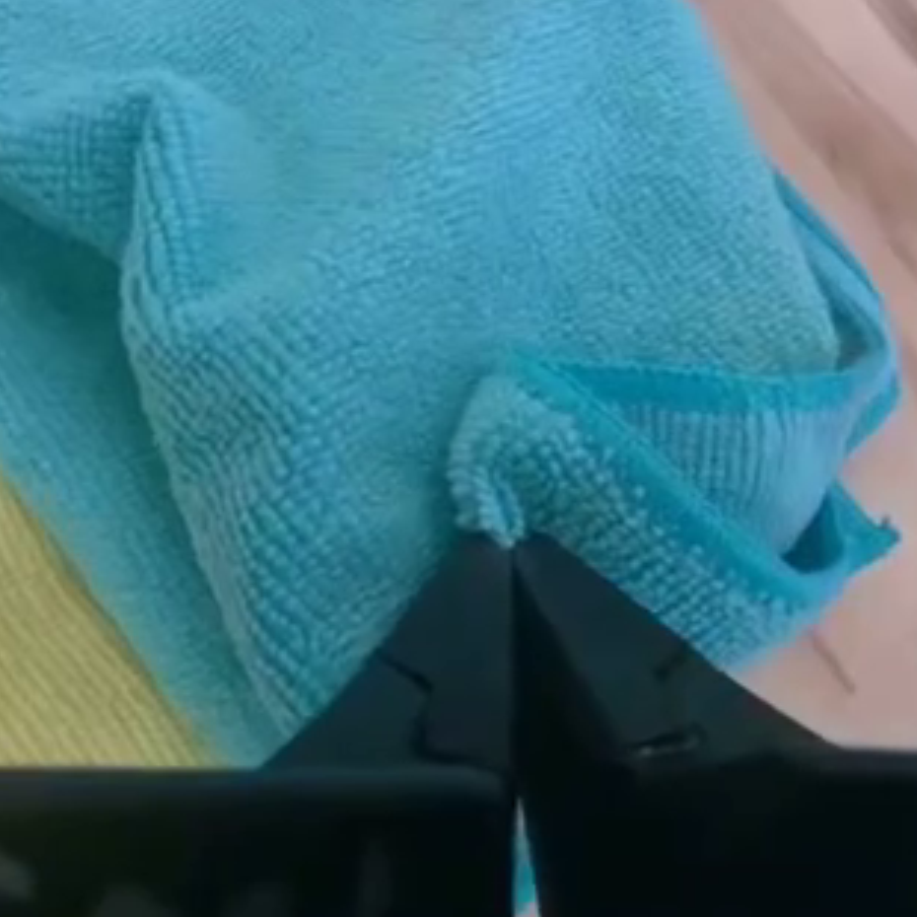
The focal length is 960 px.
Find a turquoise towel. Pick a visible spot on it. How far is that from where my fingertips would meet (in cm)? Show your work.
Where the fingertips would meet: at (493, 566), depth ≈ 10.9 cm
Turquoise towel: at (332, 220), depth ≈ 12.8 cm
Forward = object depth − fingertip depth = 12.8 − 10.9 = 1.9 cm
Right of the fingertips ≈ -2.0 cm
Down from the fingertips ≈ -4.3 cm
Straight-line distance = √(forward² + right² + down²) = √(1.9² + (-2.0)² + (-4.3)²) = 5.1 cm
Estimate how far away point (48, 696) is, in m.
0.13
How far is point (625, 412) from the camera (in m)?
0.13
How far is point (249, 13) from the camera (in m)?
0.15
